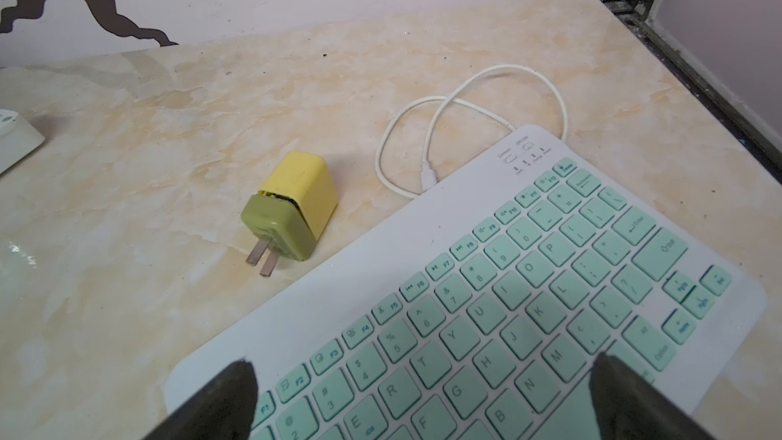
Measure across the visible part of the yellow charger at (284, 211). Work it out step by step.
True span: about 4.3 cm
Edge pixels: (254, 194), (321, 233)
Apparent span = sqrt((321 - 254)^2 + (233 - 194)^2) = 78 px
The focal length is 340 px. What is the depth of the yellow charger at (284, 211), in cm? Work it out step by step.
Distance = focal length * true span / apparent span = 340 * 4.3 / 78 = 18.7 cm
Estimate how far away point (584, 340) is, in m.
0.165
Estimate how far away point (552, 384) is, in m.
0.155
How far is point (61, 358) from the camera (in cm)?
18.1
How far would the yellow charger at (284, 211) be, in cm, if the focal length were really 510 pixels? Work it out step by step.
Distance = focal length * true span / apparent span = 510 * 4.3 / 78 = 28.1 cm
